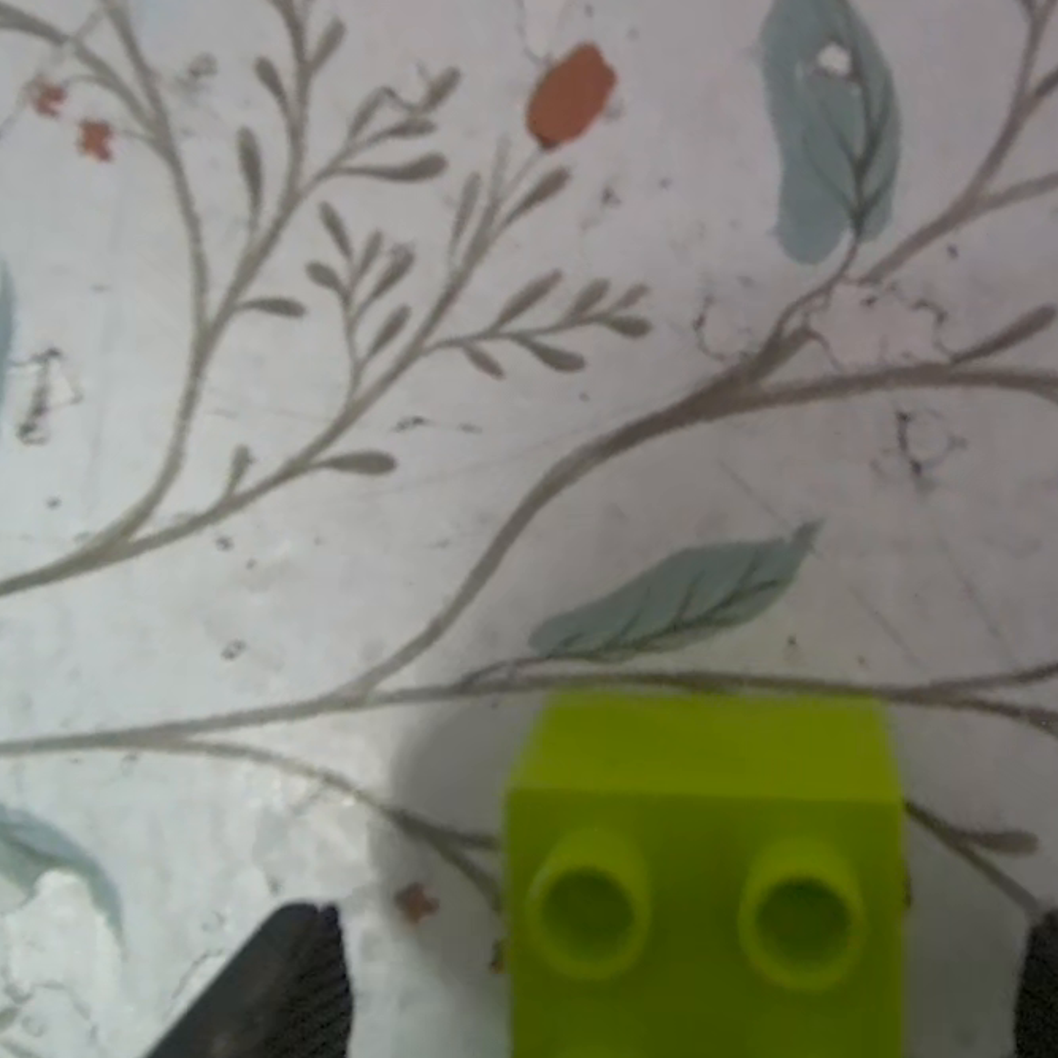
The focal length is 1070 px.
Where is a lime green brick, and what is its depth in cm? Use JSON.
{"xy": [700, 822], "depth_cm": 8.2}
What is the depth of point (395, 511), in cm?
10.4
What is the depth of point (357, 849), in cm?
10.8
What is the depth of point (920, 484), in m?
0.099
